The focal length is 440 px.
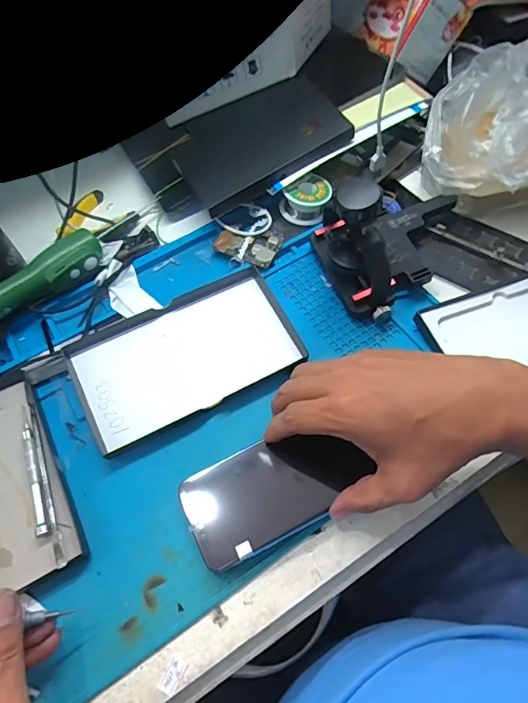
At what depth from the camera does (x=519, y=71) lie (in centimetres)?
41.7

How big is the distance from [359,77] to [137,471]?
22.35 inches

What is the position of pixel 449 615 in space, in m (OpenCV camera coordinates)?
(0.186, 0.266, 0.439)

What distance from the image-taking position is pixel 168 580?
1.055ft

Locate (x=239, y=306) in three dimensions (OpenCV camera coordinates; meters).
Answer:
(-0.024, -0.045, 0.428)

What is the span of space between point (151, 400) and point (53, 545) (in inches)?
5.19

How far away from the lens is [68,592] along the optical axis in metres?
0.319

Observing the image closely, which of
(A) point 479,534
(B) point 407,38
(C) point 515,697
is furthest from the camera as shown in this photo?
(B) point 407,38

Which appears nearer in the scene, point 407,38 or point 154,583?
point 154,583

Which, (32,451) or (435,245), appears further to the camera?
(435,245)

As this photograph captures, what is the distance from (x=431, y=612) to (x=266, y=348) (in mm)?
319

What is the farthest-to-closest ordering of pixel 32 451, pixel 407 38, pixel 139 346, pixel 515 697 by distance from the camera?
pixel 407 38
pixel 139 346
pixel 32 451
pixel 515 697

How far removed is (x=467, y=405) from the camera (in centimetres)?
25.7

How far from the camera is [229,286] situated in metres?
0.433

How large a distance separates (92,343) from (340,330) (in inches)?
9.25

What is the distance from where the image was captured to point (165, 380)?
399mm

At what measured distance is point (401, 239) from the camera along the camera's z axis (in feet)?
1.454

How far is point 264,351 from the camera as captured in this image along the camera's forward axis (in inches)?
16.14

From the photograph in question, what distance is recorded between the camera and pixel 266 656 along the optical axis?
35.2cm

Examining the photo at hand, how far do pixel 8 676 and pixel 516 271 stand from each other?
1.681 ft

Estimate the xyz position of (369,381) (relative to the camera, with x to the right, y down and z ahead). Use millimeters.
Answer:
(66, 19, 275)

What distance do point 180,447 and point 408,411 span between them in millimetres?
197

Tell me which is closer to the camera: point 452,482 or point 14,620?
point 14,620
